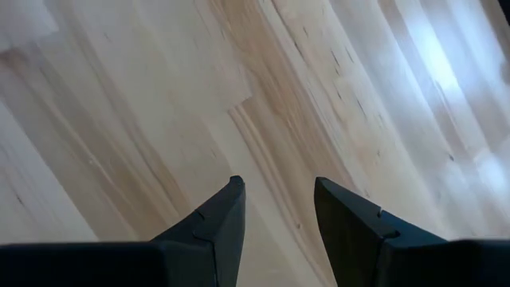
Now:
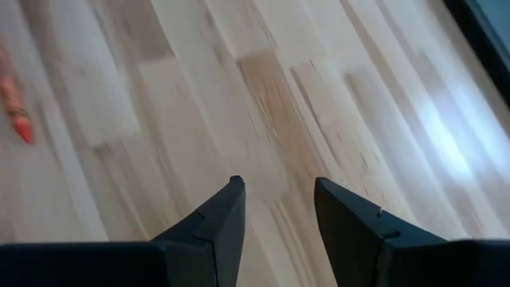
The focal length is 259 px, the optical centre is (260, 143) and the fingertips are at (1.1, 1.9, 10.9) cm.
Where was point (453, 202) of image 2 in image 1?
[445, 132]
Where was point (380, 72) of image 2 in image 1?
out of view
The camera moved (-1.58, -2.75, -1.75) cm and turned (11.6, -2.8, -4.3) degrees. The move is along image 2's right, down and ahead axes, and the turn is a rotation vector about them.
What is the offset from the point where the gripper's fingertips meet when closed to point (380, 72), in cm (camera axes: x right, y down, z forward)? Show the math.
In image 1: out of view, so can't triangulate
Depth ≈ 25.7 cm
Right of the camera ≈ 12.0 cm
Down from the camera ≈ -7.2 cm
Offset = (right, down, depth) - fingertips = (12.0, -7.2, 25.7) - (1.1, 1.9, 10.9) = (10.9, -9.1, 14.8) cm
Between the fingers? no
